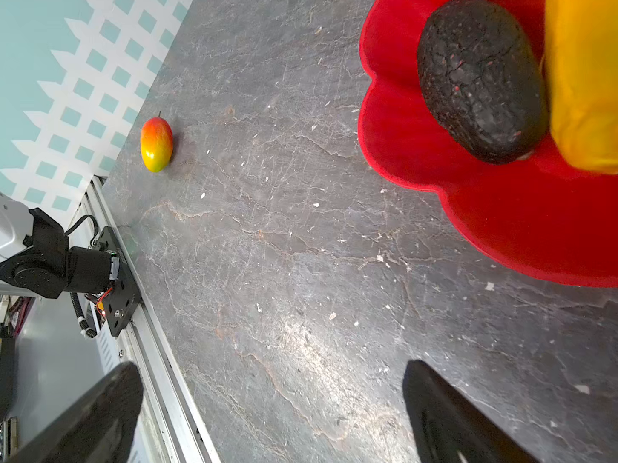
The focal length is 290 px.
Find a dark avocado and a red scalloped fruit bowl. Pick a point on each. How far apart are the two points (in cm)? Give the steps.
Dark avocado: pixel (479, 71), depth ≈ 15.0 cm
Red scalloped fruit bowl: pixel (575, 227), depth ≈ 12.9 cm
Offset across the image ≈ 8.1 cm
Depth offset = 15.0 - 12.9 = 2.1 cm
Straight-line distance = sqrt(offset across the image^2 + depth offset^2) = sqrt(8.1^2 + 2.1^2) = 8.4 cm
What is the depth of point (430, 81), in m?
0.17
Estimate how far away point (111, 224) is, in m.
0.53
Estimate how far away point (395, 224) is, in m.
0.21
